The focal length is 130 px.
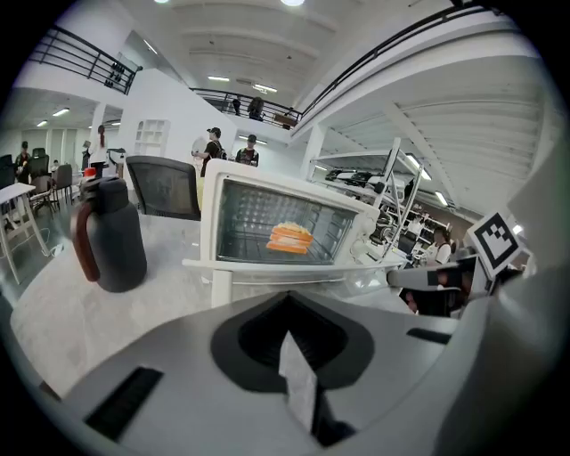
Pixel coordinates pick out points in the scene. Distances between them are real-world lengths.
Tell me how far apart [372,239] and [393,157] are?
0.84 m

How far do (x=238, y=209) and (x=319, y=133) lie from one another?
3.18 m

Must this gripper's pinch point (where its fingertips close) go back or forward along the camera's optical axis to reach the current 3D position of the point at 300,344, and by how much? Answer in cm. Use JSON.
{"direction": "back", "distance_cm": 2.7}

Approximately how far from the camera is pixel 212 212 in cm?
20.5

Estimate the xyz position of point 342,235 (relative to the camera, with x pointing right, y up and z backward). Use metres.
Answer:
(0.159, -0.028, -0.358)

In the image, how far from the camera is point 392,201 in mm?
1185

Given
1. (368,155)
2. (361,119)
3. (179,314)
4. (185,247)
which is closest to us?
(179,314)

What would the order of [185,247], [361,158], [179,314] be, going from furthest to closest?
[361,158] > [185,247] > [179,314]

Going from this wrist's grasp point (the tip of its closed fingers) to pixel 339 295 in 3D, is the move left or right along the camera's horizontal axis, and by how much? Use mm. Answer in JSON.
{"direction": "right", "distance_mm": 150}

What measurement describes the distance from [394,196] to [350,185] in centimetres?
51.4

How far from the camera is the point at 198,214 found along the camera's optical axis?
70.3cm

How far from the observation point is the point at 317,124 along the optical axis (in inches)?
101.48

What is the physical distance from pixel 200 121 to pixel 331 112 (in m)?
3.12

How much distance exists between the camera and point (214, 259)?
0.793 ft

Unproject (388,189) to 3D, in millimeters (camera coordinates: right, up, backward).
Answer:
(1055, 374, -1150)

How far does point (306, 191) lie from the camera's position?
241 millimetres

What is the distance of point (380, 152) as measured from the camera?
110.7 cm

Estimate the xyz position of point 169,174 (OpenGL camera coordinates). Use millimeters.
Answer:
(-555, 247, -496)

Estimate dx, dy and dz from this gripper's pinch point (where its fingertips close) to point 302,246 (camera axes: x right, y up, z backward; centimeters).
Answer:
(3.6, -0.2, -24.3)

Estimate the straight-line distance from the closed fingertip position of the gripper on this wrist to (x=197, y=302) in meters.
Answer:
0.25

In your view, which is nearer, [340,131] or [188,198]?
[188,198]

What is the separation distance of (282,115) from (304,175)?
3661mm

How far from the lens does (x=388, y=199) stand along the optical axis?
115.5 centimetres

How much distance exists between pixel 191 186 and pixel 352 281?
0.83m

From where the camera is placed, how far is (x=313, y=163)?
9.220ft

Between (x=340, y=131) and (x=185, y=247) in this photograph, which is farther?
(x=340, y=131)

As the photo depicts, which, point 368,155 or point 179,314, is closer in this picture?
point 179,314
